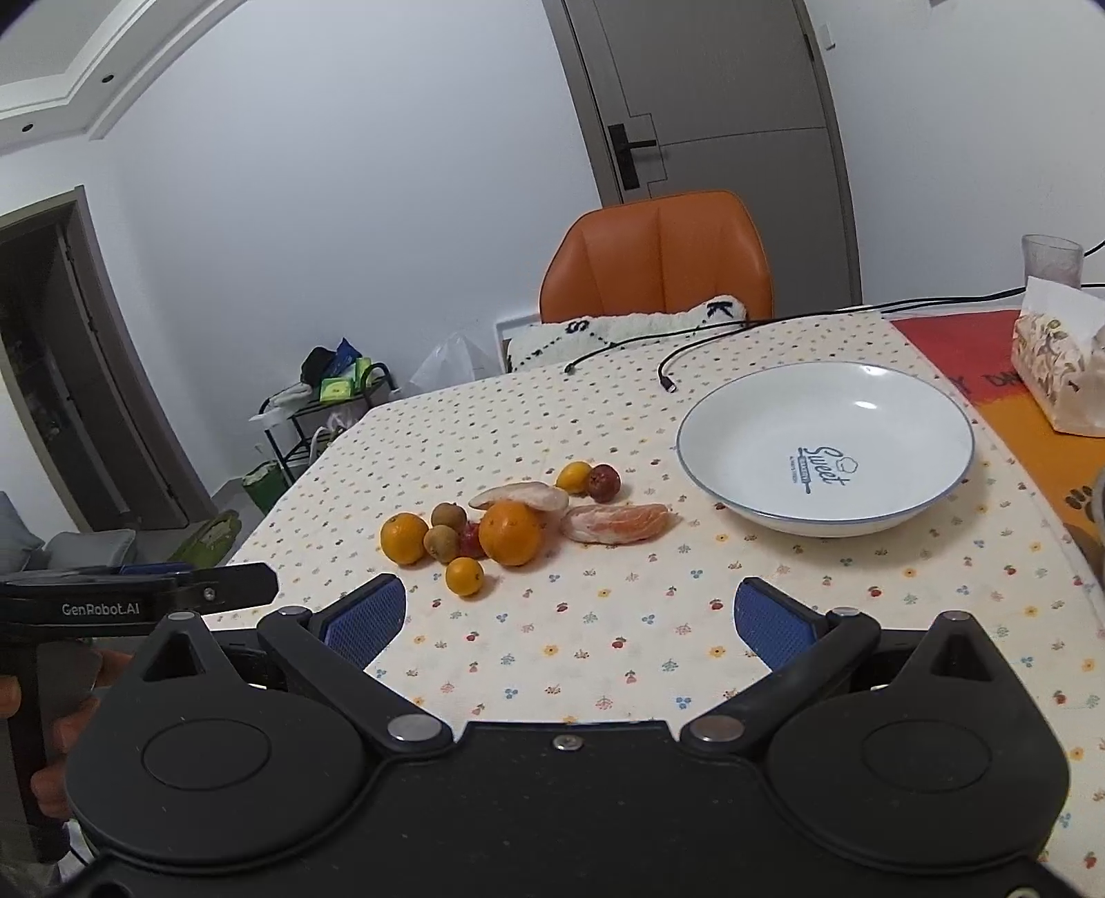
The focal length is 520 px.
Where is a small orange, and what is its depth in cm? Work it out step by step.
Position in the image: (508, 528)
Opposite edges: (510, 501), (510, 566)
Apparent span = 566 - 501 = 65 px
Physical span ≈ 4.3 cm
Depth = focal length * physical span / apparent span = 520 * 4.3 / 65 = 34.4 cm
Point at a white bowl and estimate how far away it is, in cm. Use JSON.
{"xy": [811, 447], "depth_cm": 35.6}
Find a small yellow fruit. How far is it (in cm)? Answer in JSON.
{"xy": [462, 575], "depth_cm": 32.0}
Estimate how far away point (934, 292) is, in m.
1.095
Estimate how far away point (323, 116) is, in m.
1.527
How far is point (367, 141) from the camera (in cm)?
158.4
